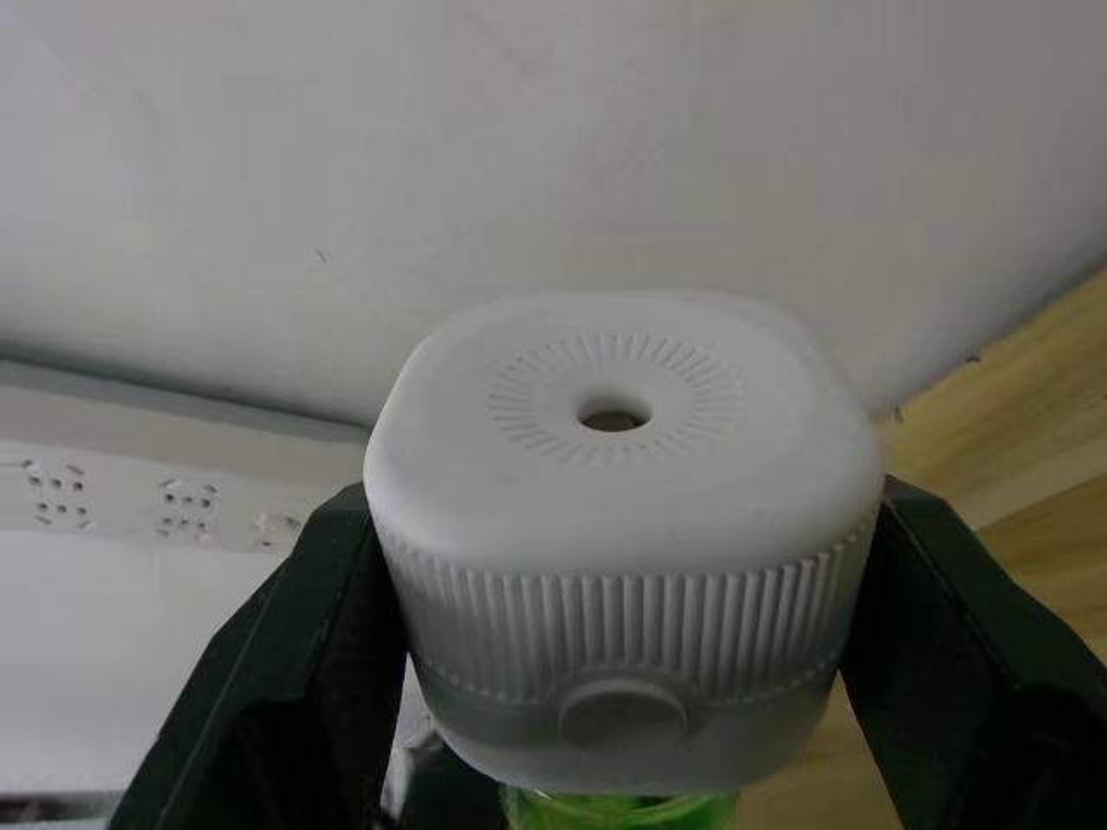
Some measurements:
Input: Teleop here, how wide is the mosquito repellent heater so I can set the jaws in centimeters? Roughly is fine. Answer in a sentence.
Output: The real width of the mosquito repellent heater is roughly 5 cm.
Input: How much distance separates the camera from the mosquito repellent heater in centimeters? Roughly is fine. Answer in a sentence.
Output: The photo places the mosquito repellent heater at a depth of 7 cm.
